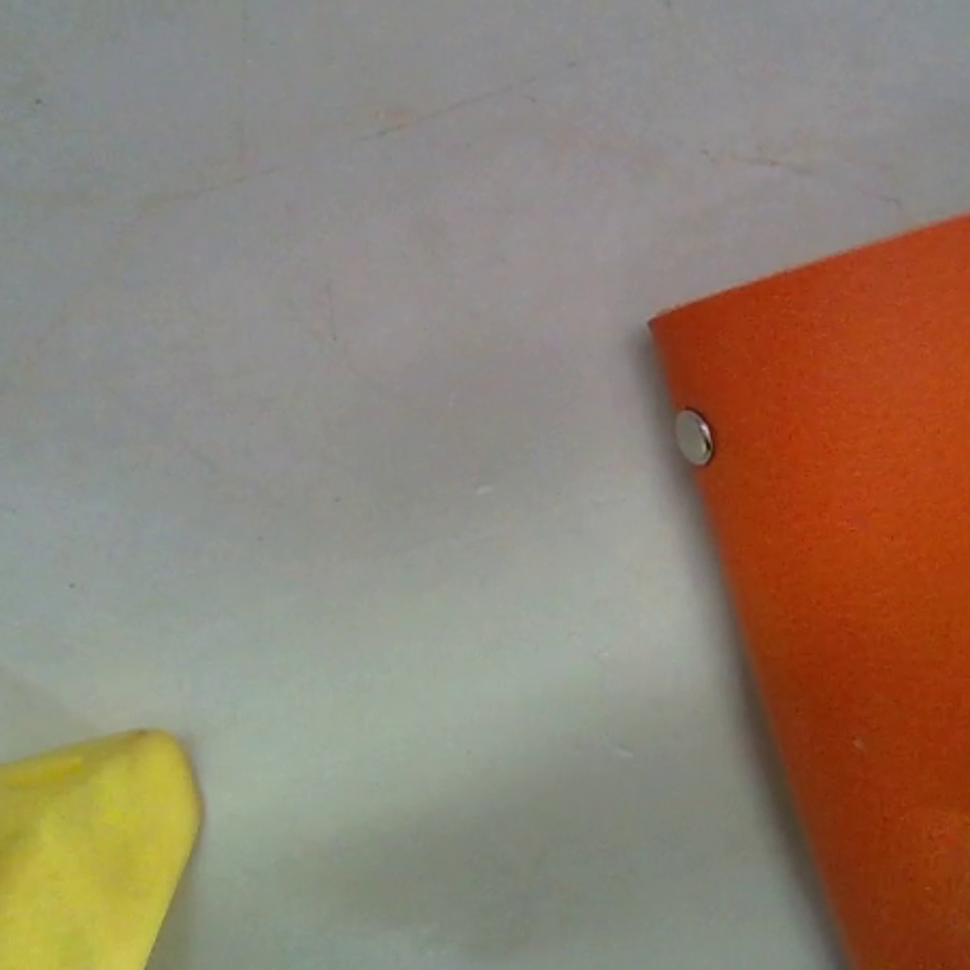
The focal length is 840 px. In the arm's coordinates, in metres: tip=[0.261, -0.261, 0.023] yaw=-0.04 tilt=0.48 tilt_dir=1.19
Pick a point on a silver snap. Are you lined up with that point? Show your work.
Silver snap: pixel (694, 432)
Where the gripper would land: (589, 751)
Offset right in the image ≈ 0.011 m
Offset up in the image ≈ 0.037 m
Image right, in the arm's axes = (cos(yaw), sin(yaw)) = (cos(-0.04), sin(-0.04)) = (0.999, -0.040)
Image up, in the arm's axes = (-sin(yaw), cos(yaw)) = (0.040, 0.999)
Move = offset right · image right + offset up · image up = 0.011 · (0.999, -0.040) + 0.037 · (0.040, 0.999) = (0.012, 0.037) m
Goal = tip + move = (0.261, -0.261) + (0.012, 0.037) = (0.273, -0.224) m
Length of the move = √(0.012² + 0.037²) = 0.039 m
Lined up (within 0.02 m)? 0.039 ≥ 0.02, so no
